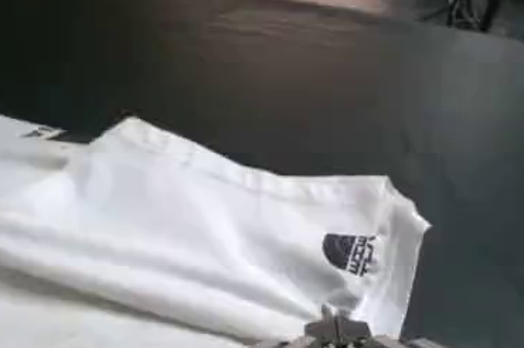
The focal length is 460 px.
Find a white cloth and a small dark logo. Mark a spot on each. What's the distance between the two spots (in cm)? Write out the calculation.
White cloth: pixel (135, 253), depth ≈ 24.5 cm
Small dark logo: pixel (346, 248), depth ≈ 26.3 cm
Offset in the image plane ≈ 11.3 cm
Depth offset = 26.3 − 24.5 = 1.8 cm
Distance = √(offset in the image plane² + depth offset²) = √(11.3² + 1.8²) = 11.4 cm
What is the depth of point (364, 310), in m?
0.23
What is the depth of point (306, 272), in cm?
24.9
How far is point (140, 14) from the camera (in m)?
0.49
